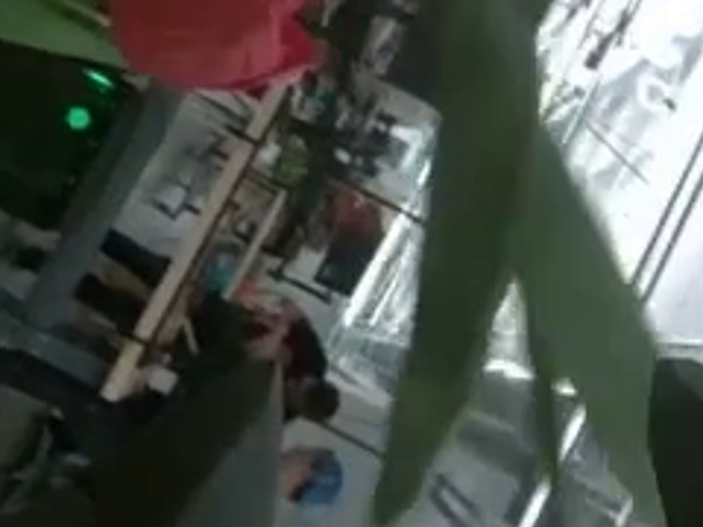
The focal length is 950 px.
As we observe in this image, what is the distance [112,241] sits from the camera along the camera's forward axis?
2990mm

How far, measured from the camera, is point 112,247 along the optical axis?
3013mm

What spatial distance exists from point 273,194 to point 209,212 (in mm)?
303

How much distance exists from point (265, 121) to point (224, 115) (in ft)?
0.567

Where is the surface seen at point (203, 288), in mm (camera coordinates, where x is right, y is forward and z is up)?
(-485, 3167, -80)

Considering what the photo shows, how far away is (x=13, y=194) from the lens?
2.760 metres

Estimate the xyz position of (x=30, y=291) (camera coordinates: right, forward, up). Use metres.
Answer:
(-0.960, 2.887, -0.082)

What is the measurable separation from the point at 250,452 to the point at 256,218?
314.7 centimetres

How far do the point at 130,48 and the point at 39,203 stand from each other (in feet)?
8.868

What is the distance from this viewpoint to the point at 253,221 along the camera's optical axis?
3.193 m

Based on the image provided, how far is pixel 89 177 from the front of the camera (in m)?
2.777

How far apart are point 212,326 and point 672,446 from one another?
3.238m

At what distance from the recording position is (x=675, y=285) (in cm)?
377.3

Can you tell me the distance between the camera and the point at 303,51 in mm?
217

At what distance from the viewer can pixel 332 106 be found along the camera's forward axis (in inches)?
129.15

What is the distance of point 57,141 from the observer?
2759 millimetres

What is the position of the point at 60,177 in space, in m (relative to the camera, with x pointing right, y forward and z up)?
(-0.837, 2.757, 0.250)
